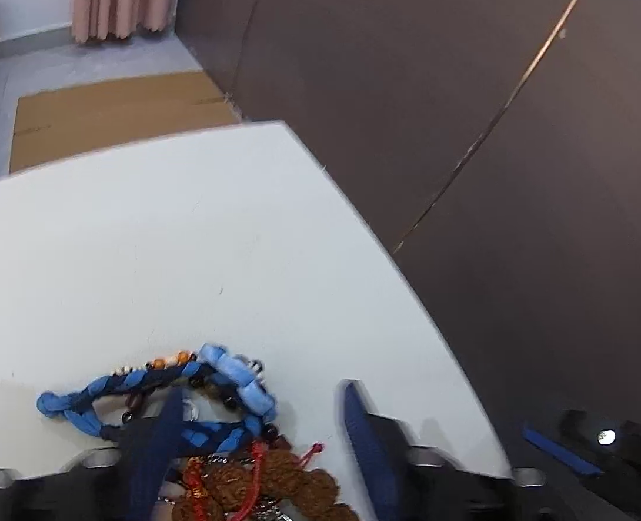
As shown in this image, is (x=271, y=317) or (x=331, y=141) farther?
(x=331, y=141)

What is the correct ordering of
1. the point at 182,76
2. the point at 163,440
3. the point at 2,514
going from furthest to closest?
the point at 182,76
the point at 163,440
the point at 2,514

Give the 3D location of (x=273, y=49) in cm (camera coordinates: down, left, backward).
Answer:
(-56.2, 10.2, -84.0)

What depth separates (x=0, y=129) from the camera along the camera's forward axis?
0.712 meters

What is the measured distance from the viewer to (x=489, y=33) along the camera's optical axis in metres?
0.425

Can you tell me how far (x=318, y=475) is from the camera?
12.0cm

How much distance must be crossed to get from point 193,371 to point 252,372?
0.024m

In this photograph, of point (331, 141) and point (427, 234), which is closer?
point (427, 234)

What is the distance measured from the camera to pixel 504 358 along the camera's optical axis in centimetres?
53.1

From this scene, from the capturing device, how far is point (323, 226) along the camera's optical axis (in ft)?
0.726

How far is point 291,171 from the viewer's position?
24.3cm

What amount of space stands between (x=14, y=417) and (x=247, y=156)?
0.686ft

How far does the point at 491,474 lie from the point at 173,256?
0.213m

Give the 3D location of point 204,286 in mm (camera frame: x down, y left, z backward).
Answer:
(12, 56, -170)

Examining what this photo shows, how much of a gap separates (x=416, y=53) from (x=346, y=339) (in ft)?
1.841

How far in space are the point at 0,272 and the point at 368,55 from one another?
687mm

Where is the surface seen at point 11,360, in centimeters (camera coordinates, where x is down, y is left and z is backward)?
(4.1, 13.4, -11.1)

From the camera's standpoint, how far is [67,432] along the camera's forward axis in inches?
4.20

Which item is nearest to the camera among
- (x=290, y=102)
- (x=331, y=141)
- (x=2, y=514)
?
(x=2, y=514)

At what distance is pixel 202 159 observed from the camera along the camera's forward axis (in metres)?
0.222

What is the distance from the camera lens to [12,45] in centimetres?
89.9

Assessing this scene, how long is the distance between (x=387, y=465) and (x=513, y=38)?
564 millimetres

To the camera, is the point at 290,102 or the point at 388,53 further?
the point at 290,102
